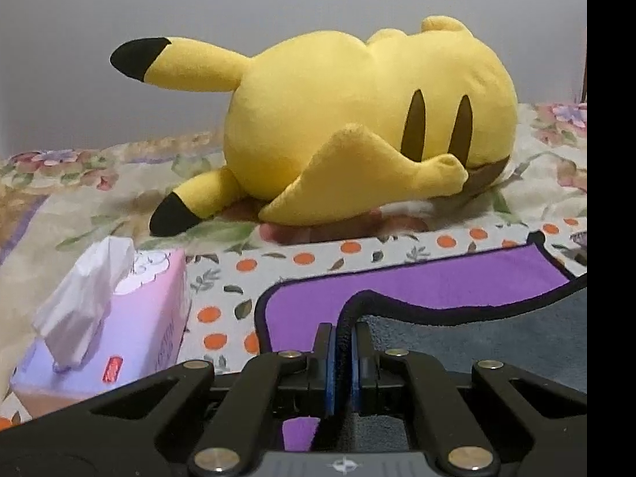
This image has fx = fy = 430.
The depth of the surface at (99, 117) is 145.7 cm.
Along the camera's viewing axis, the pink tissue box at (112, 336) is 24.7 cm out.
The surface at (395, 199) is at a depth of 45.0 cm.
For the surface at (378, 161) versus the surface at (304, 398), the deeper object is the surface at (378, 161).
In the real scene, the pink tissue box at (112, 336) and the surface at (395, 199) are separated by 31.9 cm, point to point.
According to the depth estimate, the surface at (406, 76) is 47.1 cm from the camera.
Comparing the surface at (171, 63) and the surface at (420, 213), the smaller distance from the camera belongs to the surface at (171, 63).
